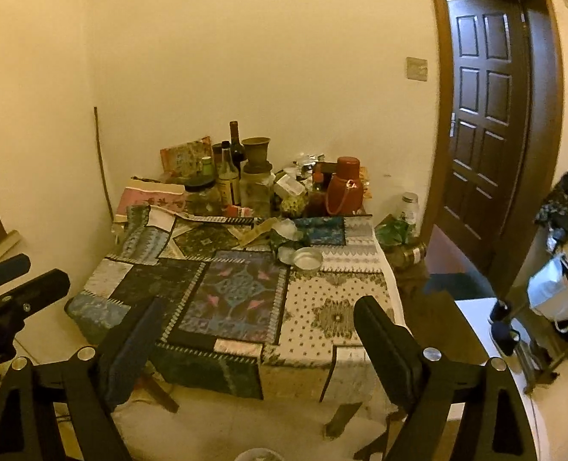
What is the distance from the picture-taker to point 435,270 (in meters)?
1.555

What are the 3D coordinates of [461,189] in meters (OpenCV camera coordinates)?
(1.350, -0.302, 1.633)

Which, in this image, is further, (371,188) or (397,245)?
(371,188)

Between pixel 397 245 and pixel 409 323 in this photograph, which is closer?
pixel 409 323

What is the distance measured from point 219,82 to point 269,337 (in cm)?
85.8

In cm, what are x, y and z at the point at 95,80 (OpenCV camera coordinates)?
(-82.3, -68.4, 80.1)

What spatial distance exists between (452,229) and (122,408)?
2.401 metres

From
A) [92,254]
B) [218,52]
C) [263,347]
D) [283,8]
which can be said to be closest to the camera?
[263,347]

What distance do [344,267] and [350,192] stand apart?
20.1 centimetres

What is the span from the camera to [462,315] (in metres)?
0.724

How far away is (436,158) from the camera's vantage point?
0.898 m

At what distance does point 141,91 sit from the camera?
843 millimetres

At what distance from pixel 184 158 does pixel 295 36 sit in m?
0.634

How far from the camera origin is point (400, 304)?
481mm

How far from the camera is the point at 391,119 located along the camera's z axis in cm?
85.4

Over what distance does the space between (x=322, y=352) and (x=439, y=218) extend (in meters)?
2.015

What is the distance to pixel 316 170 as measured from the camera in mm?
718

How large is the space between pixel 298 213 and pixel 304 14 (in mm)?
701

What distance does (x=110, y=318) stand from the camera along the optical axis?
448 mm

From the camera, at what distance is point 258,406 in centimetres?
89.1

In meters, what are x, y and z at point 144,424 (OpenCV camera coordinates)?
(-0.550, 0.811, 0.746)

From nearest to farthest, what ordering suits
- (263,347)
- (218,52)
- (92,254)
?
(263,347)
(218,52)
(92,254)

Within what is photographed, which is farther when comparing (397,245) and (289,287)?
(397,245)
